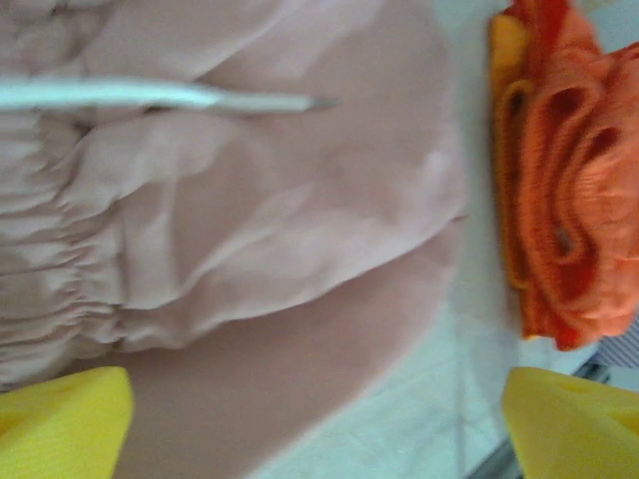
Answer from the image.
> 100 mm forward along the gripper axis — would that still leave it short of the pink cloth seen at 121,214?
no
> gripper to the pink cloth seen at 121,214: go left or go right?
left
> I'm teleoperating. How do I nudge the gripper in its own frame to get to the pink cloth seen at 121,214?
63 mm left, 25 mm up, 49 mm forward
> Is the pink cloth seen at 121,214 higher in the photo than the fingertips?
yes
